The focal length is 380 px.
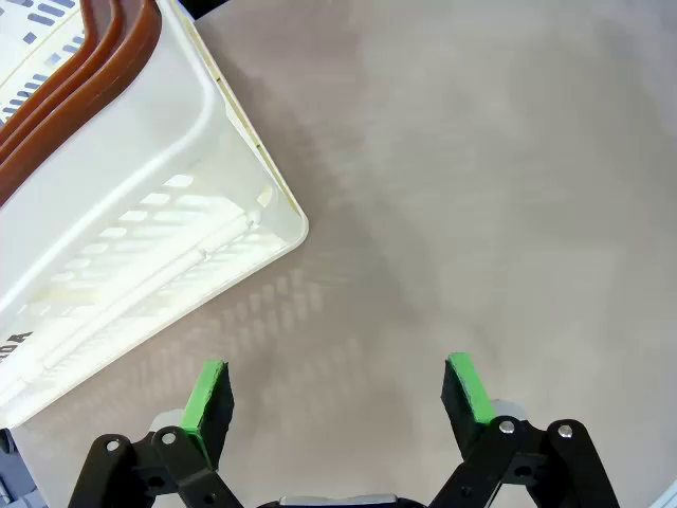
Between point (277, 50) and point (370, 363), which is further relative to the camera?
point (277, 50)

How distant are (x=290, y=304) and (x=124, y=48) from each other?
0.21m

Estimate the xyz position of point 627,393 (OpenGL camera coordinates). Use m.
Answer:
(0.221, -0.100, -0.220)

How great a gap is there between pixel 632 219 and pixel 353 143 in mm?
225

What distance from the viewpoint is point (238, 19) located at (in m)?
0.29

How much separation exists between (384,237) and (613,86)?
249 millimetres

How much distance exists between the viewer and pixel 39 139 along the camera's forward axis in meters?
0.06

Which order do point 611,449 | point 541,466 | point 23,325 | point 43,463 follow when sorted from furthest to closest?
1. point 43,463
2. point 611,449
3. point 23,325
4. point 541,466

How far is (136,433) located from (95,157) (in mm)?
264

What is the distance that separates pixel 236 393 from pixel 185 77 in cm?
22.3

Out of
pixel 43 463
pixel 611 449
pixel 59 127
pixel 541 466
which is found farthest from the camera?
pixel 43 463

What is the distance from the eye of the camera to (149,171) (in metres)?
0.10

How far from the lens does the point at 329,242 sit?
25.9 centimetres

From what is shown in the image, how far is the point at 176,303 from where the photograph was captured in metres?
0.23

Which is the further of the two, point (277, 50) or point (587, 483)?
point (277, 50)

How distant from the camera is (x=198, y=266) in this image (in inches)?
7.82

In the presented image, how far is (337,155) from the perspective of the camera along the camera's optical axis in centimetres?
26.6

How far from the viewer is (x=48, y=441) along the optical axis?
267 mm

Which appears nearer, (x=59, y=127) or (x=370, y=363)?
(x=59, y=127)

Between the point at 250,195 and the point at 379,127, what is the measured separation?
14.4 cm

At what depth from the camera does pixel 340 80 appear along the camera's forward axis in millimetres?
273

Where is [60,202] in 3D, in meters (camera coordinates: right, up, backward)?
(-0.073, 0.015, -0.082)

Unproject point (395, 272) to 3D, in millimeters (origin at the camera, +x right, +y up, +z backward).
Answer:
(38, -8, -252)
